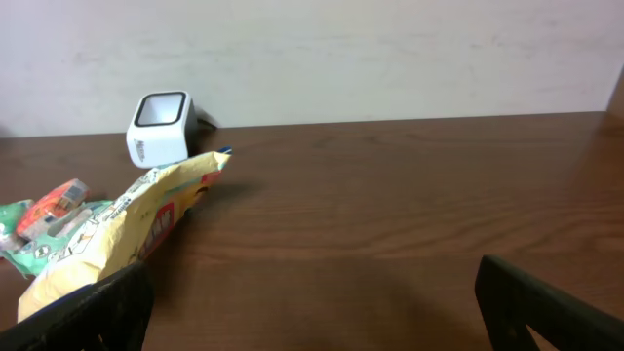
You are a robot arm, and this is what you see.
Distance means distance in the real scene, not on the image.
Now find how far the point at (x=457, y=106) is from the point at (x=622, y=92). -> 29.1 cm
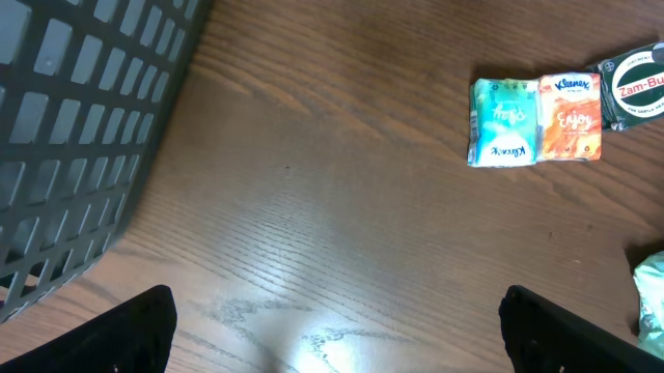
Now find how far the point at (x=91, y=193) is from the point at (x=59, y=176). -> 4.3 cm
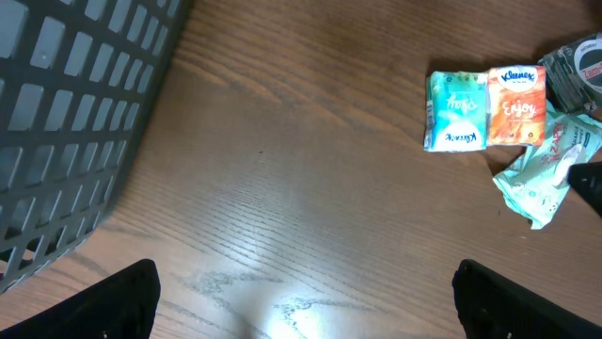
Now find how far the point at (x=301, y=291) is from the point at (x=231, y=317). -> 8.5 cm
